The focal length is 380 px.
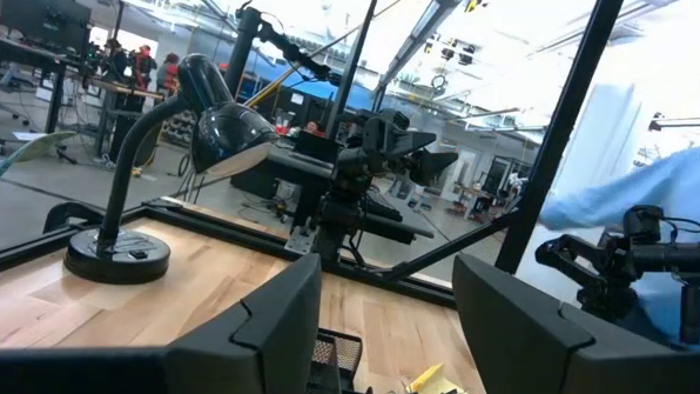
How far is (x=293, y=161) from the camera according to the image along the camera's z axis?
121.0 cm

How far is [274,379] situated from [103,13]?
499.5 centimetres

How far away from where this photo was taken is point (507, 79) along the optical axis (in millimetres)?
4719

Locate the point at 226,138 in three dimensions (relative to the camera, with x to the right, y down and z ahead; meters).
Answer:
(-0.170, -0.081, 0.526)

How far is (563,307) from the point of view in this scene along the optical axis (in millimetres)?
71

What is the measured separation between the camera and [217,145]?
0.525 meters

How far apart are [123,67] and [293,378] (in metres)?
4.638

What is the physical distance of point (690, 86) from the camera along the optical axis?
11.526 feet

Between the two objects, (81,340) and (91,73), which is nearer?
(81,340)

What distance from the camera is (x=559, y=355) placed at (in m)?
0.060

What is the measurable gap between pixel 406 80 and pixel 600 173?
2.465 meters

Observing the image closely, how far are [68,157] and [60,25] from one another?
1.274 metres

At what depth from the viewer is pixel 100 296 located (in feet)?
1.562

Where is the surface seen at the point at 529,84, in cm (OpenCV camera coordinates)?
(222.5, -140.0, 469.7)

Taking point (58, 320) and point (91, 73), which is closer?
point (58, 320)

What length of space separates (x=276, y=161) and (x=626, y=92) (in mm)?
3730

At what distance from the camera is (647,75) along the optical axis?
3.603 m

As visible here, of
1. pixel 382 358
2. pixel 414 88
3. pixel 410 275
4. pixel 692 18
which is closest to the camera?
pixel 382 358

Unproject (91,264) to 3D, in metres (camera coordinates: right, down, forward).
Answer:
(-0.343, 0.089, 0.502)

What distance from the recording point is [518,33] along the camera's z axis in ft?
14.947

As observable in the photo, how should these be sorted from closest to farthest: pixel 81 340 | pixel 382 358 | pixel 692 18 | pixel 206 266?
pixel 81 340, pixel 382 358, pixel 206 266, pixel 692 18

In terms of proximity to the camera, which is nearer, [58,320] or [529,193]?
[58,320]

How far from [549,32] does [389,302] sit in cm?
479.3
